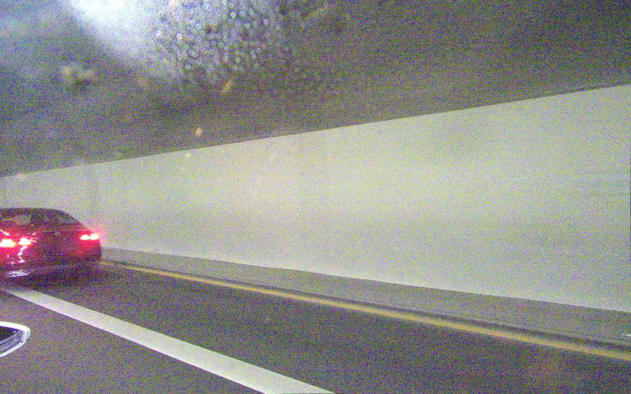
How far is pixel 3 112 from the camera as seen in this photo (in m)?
13.2

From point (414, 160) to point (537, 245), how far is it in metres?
2.34

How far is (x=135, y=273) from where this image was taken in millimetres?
7392

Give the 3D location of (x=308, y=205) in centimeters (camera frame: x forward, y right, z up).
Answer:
(737, -16, -4)

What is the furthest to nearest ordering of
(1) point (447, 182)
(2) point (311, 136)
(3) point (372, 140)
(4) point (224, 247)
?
(4) point (224, 247), (2) point (311, 136), (3) point (372, 140), (1) point (447, 182)

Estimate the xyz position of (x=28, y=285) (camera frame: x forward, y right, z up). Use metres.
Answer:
(6.27, -5.58, -1.54)

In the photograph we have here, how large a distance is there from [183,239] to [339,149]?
18.3 feet

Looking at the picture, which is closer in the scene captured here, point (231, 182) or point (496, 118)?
point (496, 118)

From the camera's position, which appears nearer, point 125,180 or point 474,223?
point 474,223

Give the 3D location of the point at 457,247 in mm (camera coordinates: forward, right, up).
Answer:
(5592, 2450, -737)

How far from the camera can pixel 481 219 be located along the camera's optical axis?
5.49 meters

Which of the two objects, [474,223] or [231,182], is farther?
[231,182]

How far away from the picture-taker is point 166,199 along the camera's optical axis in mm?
10179

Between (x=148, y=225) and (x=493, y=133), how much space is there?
10.1 metres

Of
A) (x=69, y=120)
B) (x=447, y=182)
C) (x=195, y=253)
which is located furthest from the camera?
(x=69, y=120)

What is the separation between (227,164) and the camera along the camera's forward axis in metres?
8.59

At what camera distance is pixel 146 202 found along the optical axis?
10724 millimetres

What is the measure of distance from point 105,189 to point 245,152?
7368 mm

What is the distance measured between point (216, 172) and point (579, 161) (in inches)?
307

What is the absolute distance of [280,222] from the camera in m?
7.76

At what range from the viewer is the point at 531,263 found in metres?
5.00

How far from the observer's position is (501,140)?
17.2 ft

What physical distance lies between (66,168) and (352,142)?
42.8 ft
